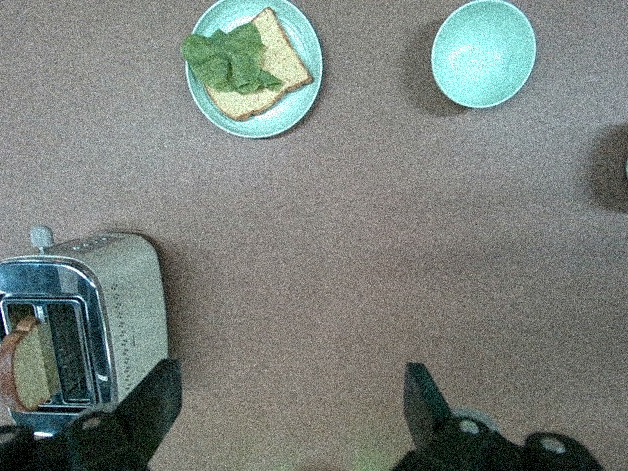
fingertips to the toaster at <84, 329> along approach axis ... 317 millimetres
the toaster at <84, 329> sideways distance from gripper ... Left 291 millimetres
